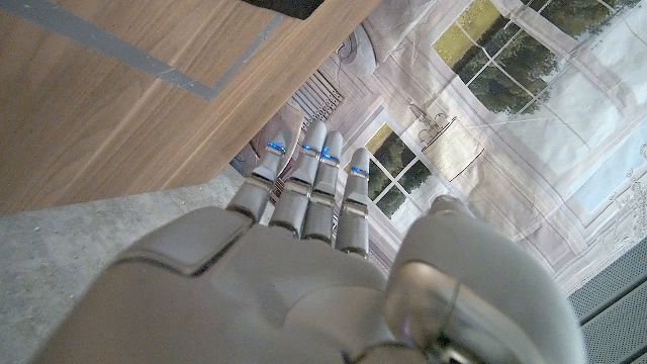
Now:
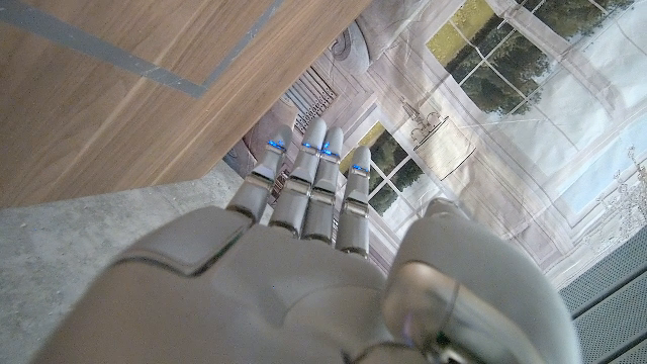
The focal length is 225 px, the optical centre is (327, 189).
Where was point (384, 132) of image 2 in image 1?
[392, 134]
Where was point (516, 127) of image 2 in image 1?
[525, 127]
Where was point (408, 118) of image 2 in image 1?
[416, 120]
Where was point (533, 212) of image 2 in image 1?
[545, 212]
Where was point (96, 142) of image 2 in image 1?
[110, 144]
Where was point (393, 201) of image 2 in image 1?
[402, 203]
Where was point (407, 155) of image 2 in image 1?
[415, 156]
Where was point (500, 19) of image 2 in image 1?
[507, 20]
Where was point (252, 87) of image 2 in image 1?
[261, 90]
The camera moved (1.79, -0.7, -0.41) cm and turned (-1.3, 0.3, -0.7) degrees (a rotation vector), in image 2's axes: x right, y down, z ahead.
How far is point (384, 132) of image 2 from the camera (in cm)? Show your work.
In image 1: (392, 134)
Lens distortion: small
Without the rotation = (392, 134) rotated by (1.3, -0.3, 0.7) degrees = (392, 129)
Parallax in x = 392 - 384 = 8 px, too small to triangulate
Estimated depth ~ 61.1 cm
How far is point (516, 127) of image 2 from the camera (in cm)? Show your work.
In image 1: (525, 127)
Lens distortion: small
Without the rotation = (525, 127) rotated by (1.3, -0.3, 0.7) degrees = (525, 124)
Parallax in x = 525 - 516 = 9 px, too small to triangulate
Estimated depth ~ 53.7 cm
